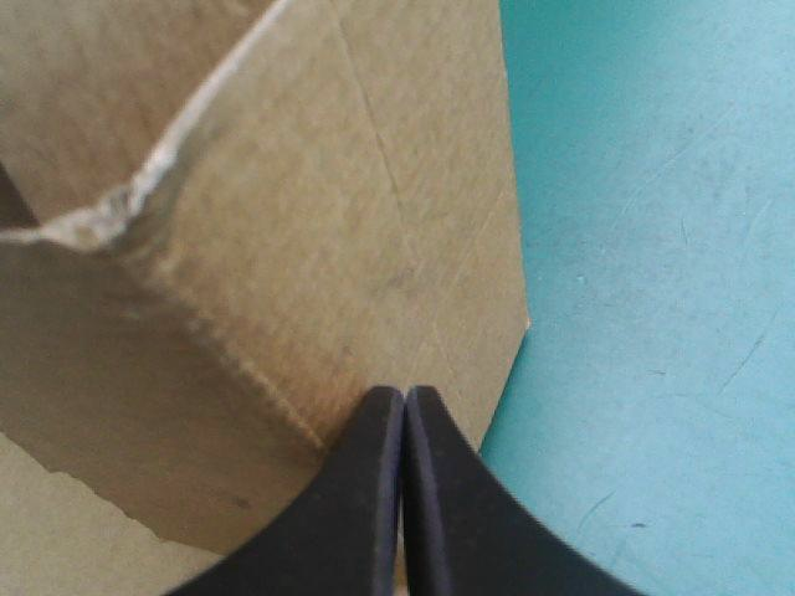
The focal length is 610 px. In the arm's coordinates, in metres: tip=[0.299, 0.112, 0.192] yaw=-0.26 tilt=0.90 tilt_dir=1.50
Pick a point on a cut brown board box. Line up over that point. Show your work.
Cut brown board box: pixel (307, 247)
Where the gripper would land: (471, 516)
Offset right in the picture ≈ -0.006 m
Offset up in the picture ≈ 0.019 m
Picture right, in the arm's axes = (cos(yaw), sin(yaw)) = (cos(-0.26), sin(-0.26)) = (0.966, -0.257)
Picture up, in the arm's axes = (-sin(yaw), cos(yaw)) = (0.257, 0.966)
Move = offset right × picture right + offset up × picture up = -0.006 × (0.966, -0.257) + 0.019 × (0.257, 0.966) = (-0.001, 0.020) m
New position = tip + move = (0.299, 0.112) + (-0.001, 0.020) = (0.298, 0.132) m
Length of the move = √((-0.001)² + 0.020²) = 0.02002 m
Lined up already (within 0.02 m)? 0.02002 ≥ 0.02, so no
